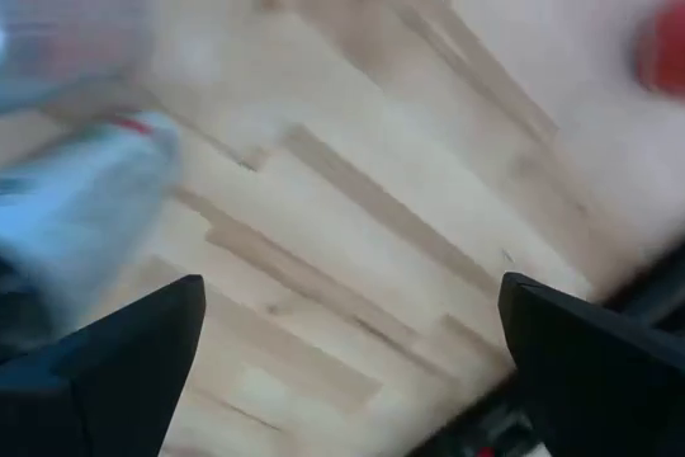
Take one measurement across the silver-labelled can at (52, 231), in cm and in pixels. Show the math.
Physical span ≈ 5.8 cm
Edges: (20, 164), (89, 310)
Span in the image = √((89 − 20)² + (310 − 164)²) = 161 px
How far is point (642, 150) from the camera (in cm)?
28.4
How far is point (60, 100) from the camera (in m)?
0.24
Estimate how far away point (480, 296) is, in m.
0.33
